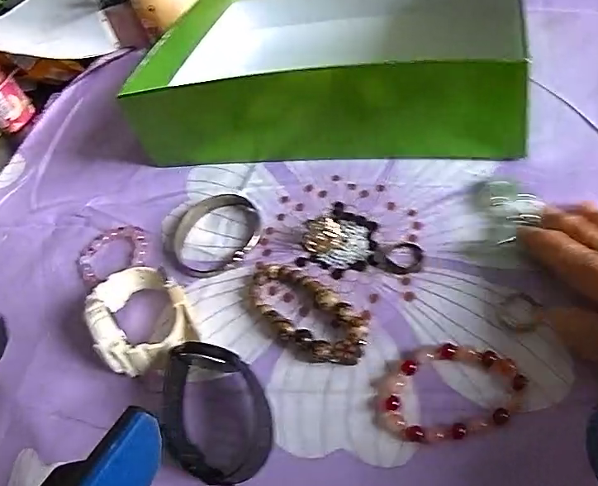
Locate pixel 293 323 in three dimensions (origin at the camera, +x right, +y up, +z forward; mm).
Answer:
(-3, -43, 269)

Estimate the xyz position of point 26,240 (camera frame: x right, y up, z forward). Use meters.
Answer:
(-0.240, 0.004, 0.399)

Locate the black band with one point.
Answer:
(215, 414)

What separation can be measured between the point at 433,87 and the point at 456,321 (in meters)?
0.129

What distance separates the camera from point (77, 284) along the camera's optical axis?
1.124 ft

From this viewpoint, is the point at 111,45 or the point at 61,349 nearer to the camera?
the point at 61,349

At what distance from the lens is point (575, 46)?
35.3 cm

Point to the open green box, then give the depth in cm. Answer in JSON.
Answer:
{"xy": [334, 111], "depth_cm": 30.4}

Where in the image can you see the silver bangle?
(211, 235)

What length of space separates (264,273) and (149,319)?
0.080 m

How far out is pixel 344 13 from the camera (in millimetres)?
459

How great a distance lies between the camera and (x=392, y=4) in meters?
0.435

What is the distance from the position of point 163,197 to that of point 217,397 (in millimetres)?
172

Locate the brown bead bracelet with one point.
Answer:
(310, 313)

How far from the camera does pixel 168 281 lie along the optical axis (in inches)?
11.42

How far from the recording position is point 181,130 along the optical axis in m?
0.353

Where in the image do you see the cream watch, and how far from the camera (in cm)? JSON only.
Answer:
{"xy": [133, 320], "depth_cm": 30.7}

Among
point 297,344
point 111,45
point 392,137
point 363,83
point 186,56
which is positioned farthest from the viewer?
point 111,45

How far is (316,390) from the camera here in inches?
9.54

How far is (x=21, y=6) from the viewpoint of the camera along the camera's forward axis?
1.882 ft

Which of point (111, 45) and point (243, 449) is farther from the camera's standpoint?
point (111, 45)

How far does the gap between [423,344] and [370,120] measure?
141mm

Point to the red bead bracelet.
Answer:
(451, 394)
